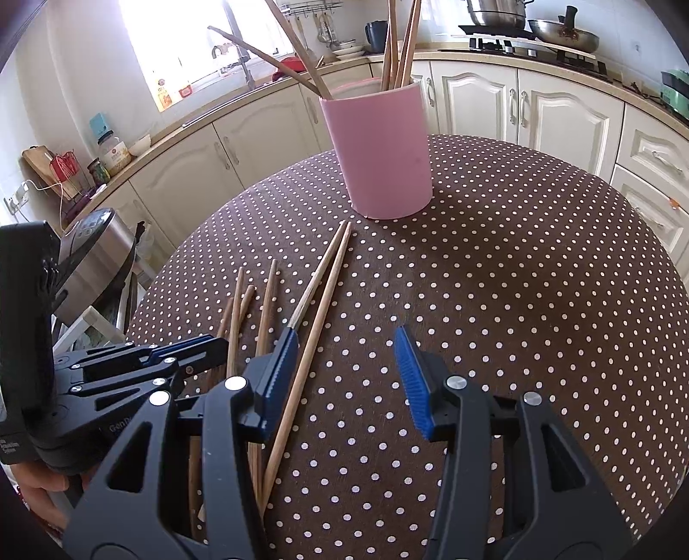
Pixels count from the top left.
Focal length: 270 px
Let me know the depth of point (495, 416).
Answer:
The camera is 2.5 in from point (495, 416).
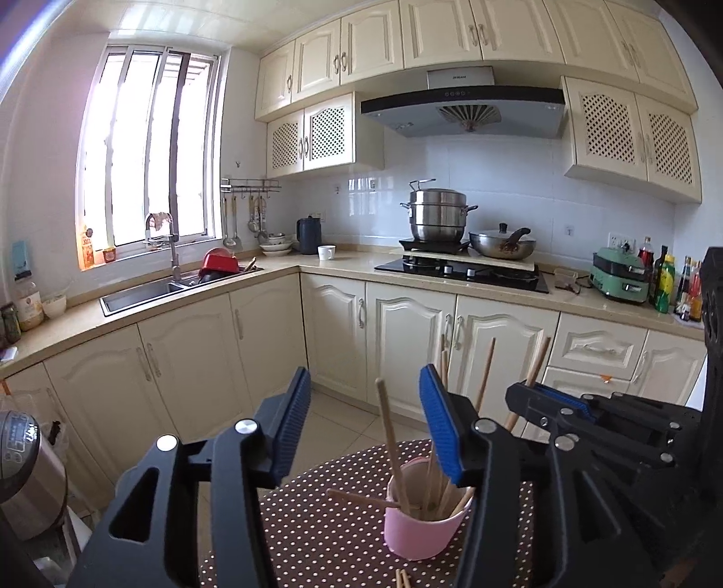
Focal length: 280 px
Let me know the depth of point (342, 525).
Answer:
The camera is 10.0 in from point (342, 525).
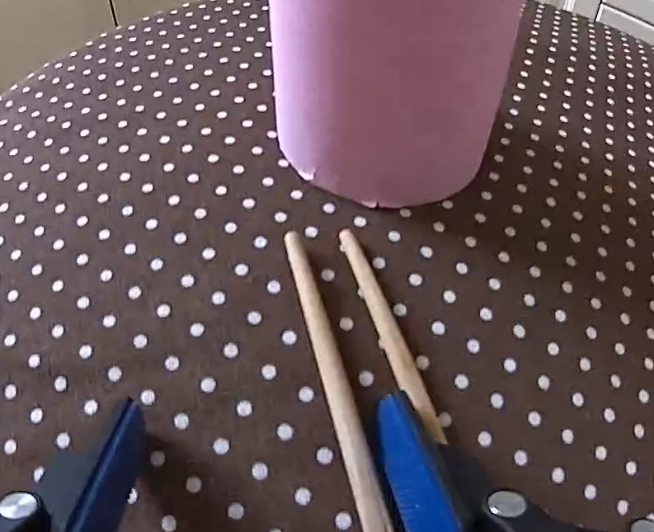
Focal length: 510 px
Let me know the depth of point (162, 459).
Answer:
The camera is 4.5 in from point (162, 459).
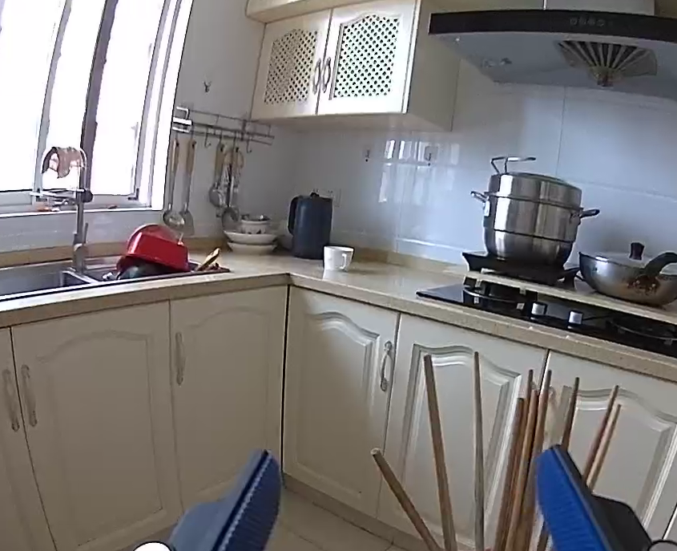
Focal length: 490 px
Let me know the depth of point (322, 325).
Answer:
The camera is 56.9 in from point (322, 325).
